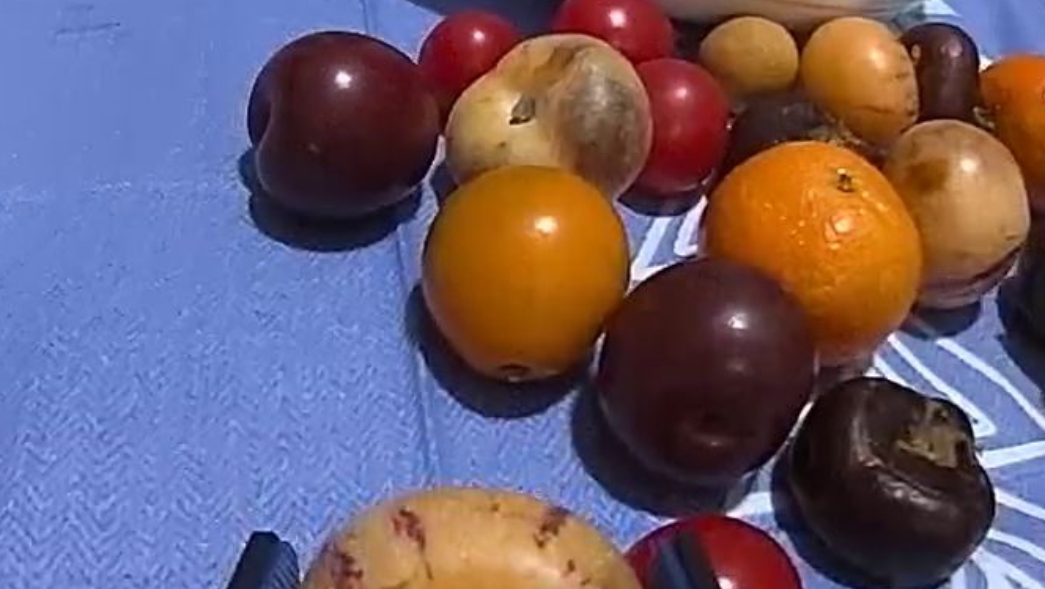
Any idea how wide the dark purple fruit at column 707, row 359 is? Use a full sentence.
The physical width of the dark purple fruit at column 707, row 359 comes out to 36 mm.

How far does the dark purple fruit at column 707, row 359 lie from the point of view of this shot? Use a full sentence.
Looking through the camera, the dark purple fruit at column 707, row 359 is about 151 mm away.

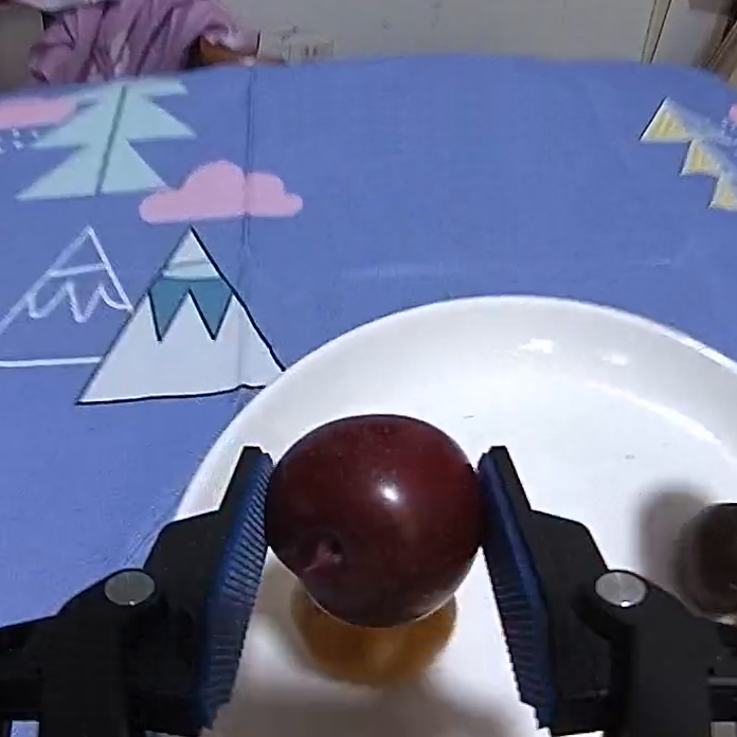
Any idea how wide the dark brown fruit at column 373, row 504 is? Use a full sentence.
The physical width of the dark brown fruit at column 373, row 504 comes out to 37 mm.

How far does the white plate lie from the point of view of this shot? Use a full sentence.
Looking through the camera, the white plate is about 249 mm away.

